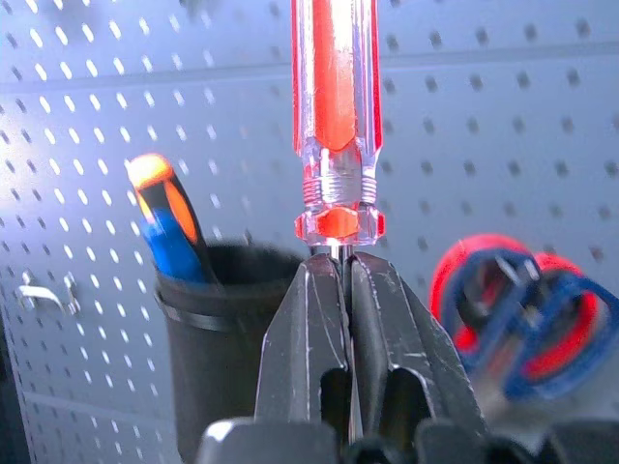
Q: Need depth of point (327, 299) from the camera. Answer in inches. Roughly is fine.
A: 3
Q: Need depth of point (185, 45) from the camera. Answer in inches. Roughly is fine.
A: 11
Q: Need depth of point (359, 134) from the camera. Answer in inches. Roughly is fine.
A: 4
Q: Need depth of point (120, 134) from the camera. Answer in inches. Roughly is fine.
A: 12
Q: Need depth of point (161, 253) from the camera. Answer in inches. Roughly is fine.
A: 7
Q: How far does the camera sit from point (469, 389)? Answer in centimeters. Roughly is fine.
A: 6
